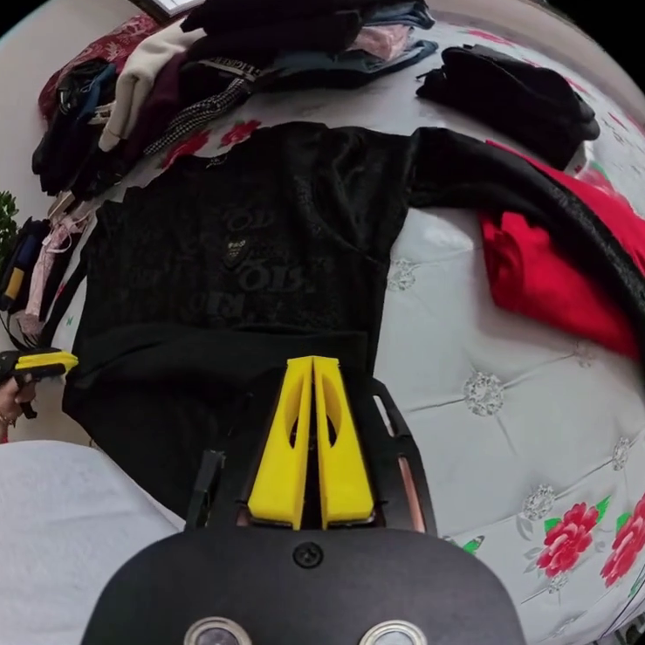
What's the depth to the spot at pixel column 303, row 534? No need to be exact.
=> ~4 cm
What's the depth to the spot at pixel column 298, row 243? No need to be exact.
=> ~23 cm
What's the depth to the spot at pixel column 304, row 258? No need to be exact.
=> ~23 cm
